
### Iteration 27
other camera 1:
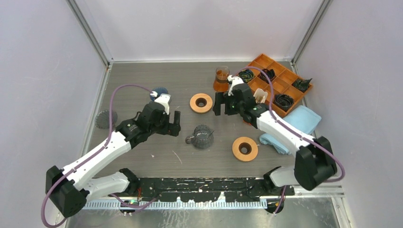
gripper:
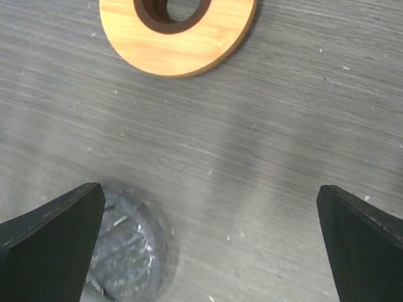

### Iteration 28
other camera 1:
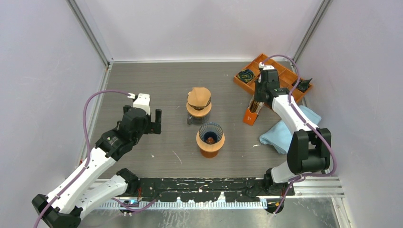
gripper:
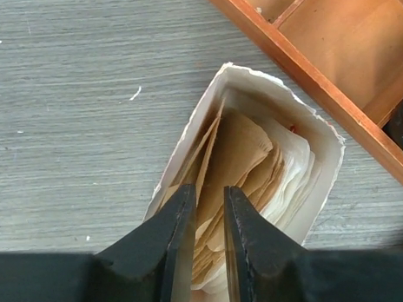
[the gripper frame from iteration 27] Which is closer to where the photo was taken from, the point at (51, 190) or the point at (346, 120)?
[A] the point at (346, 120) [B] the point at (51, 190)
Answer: [A] the point at (346, 120)
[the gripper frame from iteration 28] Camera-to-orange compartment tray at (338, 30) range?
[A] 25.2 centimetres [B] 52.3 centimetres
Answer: [A] 25.2 centimetres
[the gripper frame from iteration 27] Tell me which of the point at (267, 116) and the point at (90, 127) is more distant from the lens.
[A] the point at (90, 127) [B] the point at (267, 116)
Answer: [A] the point at (90, 127)
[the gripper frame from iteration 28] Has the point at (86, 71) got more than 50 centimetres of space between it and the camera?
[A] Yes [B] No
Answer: [B] No
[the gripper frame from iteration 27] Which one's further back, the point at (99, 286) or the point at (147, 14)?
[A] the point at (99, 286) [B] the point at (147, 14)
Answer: [A] the point at (99, 286)
